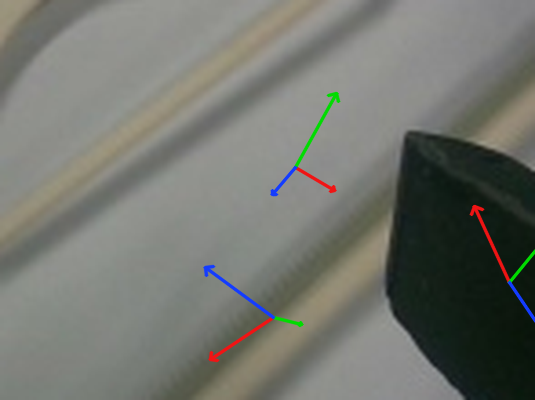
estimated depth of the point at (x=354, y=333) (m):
0.18
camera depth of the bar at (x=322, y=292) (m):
0.19
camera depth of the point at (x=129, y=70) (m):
0.21
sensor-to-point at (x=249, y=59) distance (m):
0.22
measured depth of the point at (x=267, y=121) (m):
0.21
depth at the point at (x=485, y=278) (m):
0.09
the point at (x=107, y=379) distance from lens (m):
0.17
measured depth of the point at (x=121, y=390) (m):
0.17
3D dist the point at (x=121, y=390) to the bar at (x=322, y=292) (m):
0.05
